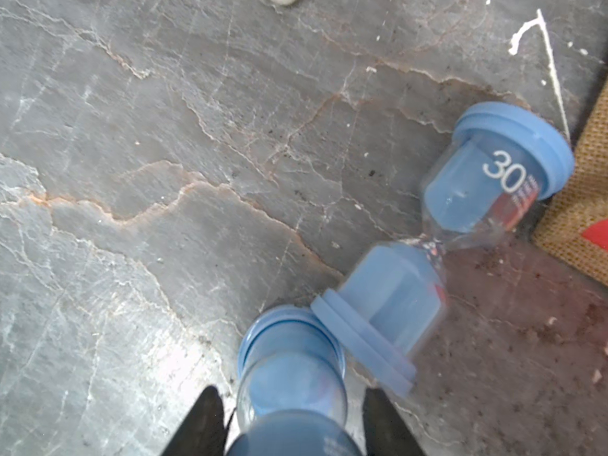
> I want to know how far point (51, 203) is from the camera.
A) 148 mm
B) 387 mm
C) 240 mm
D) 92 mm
A
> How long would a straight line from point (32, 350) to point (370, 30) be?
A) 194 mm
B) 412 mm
A
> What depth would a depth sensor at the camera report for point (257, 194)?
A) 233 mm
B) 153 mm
B
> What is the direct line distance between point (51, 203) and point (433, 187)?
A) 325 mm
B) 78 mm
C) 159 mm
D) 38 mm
C
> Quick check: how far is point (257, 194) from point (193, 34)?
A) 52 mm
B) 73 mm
B
